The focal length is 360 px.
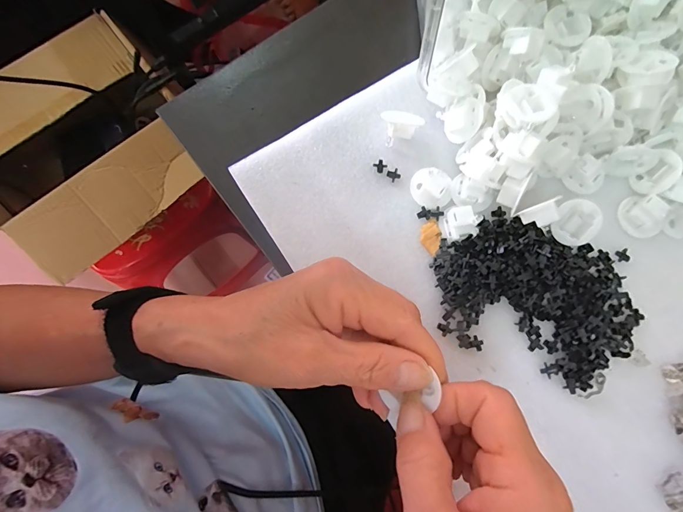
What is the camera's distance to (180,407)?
312 mm

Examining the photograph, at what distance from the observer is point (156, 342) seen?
188 millimetres

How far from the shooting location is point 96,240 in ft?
1.533

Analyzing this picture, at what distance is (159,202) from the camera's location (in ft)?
1.579

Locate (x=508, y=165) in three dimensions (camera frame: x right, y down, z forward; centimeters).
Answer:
(11.7, -6.3, 25.1)

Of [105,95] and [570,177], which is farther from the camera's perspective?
[105,95]

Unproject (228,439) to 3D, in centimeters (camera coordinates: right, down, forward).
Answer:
(-9.8, 15.8, 30.8)

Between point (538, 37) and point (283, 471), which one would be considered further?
point (283, 471)

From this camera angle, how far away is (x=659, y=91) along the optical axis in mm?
244

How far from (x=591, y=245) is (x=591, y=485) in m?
0.164

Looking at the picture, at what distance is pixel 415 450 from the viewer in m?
0.158

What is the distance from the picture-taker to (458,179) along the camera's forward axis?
276 millimetres

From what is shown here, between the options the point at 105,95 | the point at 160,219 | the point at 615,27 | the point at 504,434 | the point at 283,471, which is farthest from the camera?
the point at 160,219

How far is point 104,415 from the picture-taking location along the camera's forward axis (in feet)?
0.831

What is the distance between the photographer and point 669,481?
23.5cm

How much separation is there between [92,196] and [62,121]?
140mm

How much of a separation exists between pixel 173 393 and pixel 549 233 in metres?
0.341

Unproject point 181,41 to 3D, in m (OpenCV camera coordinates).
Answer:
(-0.275, -0.368, 0.613)

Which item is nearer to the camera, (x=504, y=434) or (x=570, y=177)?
(x=504, y=434)

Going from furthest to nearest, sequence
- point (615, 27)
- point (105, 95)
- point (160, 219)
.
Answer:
point (160, 219) → point (105, 95) → point (615, 27)

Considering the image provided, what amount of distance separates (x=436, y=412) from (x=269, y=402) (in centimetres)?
23.3

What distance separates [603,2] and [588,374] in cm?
26.7

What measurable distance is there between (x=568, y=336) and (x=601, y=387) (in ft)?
0.126
